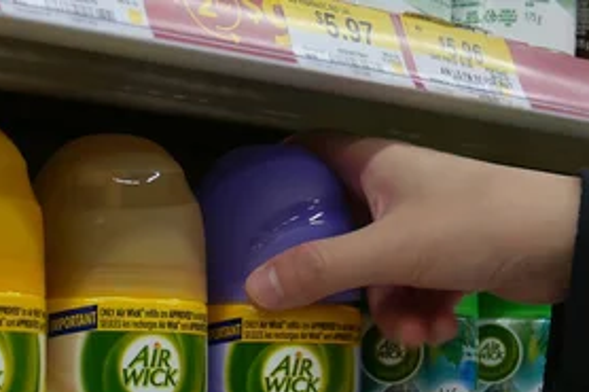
Prompt: The blue can cap at x=265, y=212: how wide?
A) 6.7 cm
B) 4.6 cm
Response: A

Prompt: Work out how far the bottle with blue cap at x=276, y=371 is from the camera's viewpoint.
A) 68.1 cm
B) 121.0 cm
Response: A

Prompt: What is the depth value of the blue can cap at x=265, y=212?
A) 69.3 cm
B) 113.0 cm
Response: A

